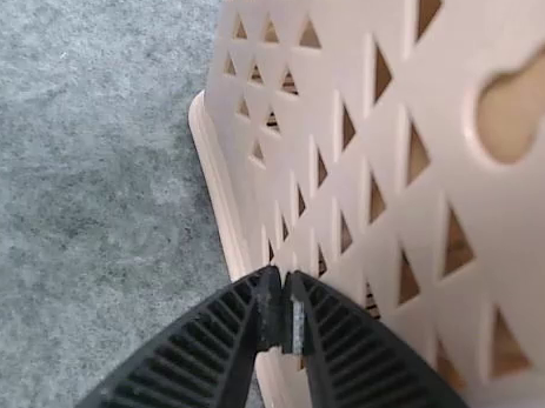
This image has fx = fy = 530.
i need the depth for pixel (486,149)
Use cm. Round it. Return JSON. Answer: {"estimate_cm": 7}
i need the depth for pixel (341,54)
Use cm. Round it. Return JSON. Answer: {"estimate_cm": 10}
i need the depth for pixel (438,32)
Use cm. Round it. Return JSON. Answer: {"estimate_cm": 8}
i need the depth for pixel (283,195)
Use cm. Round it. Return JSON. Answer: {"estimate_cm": 15}
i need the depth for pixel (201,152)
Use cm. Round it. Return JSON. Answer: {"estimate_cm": 20}
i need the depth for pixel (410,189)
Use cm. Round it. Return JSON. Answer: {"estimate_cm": 9}
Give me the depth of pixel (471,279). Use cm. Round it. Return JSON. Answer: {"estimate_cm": 8}
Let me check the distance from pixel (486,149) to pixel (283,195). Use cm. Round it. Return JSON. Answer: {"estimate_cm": 8}
